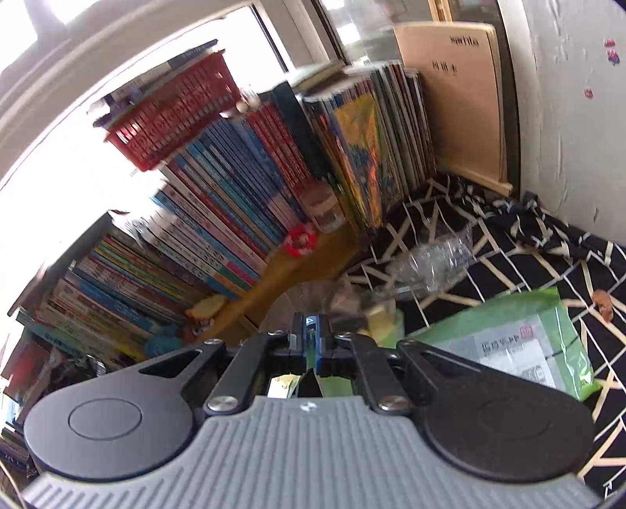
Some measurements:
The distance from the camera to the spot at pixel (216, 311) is 40.9 cm.
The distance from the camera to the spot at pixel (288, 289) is 44.5 cm.
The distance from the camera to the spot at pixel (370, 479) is 3.7 cm.
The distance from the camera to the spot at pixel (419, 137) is 43.5 cm.
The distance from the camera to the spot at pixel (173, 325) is 40.7 cm.
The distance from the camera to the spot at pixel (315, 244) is 43.1 cm.
